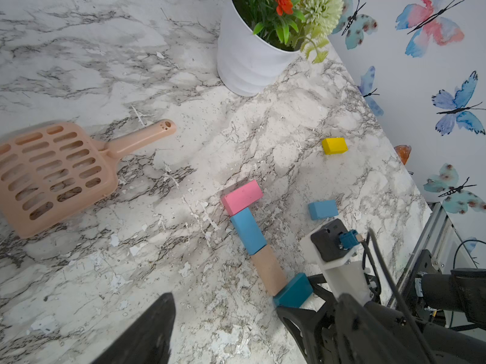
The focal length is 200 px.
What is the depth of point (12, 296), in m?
0.183
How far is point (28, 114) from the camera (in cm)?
22.7
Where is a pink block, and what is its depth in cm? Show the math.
Location: (242, 196)
Edges: (224, 207), (260, 188)
Size in pixels = √((260 - 224)² + (207 - 188)²) = 41 px
Real size ≈ 6.3 cm
Depth = focal length · real size / size in pixels = 200 · 6.3 / 41 = 30.7 cm
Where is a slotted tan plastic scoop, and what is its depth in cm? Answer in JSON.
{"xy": [42, 176], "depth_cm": 19.9}
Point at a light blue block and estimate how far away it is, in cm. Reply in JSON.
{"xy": [247, 231], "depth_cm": 29.0}
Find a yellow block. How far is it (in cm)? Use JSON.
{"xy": [334, 146], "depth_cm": 44.3}
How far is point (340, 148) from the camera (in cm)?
45.1
